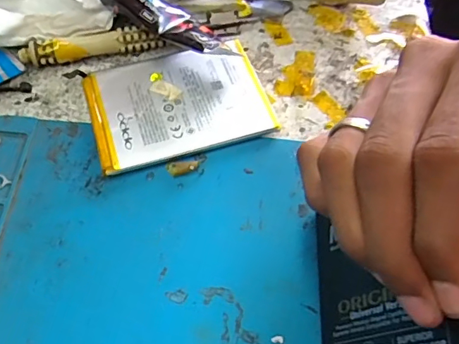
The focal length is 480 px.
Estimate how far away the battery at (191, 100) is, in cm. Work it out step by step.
Edges: (93, 128), (262, 86)
Actual size ≈ 8.8 cm
Apparent size = √((262 - 93)² + (128 - 86)²) = 174 px
Depth = focal length · actual size / apparent size = 480 · 8.8 / 174 = 24.3 cm
